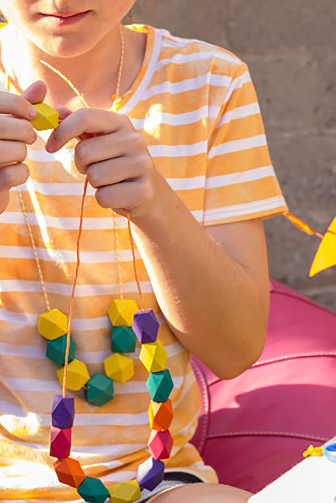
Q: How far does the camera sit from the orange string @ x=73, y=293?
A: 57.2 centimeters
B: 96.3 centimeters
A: B
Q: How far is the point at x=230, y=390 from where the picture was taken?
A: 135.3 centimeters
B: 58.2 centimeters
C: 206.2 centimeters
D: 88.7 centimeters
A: A
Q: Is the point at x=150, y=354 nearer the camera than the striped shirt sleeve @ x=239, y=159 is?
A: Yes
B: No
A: A
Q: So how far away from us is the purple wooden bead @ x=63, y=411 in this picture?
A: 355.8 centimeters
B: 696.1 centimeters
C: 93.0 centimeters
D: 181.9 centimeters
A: C
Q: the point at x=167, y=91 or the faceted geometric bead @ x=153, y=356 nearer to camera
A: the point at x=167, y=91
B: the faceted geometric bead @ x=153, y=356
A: B
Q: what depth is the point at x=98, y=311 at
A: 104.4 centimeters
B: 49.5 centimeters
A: A
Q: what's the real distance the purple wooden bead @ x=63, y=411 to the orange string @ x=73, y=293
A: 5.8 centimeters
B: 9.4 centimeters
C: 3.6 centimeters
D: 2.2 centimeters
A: B
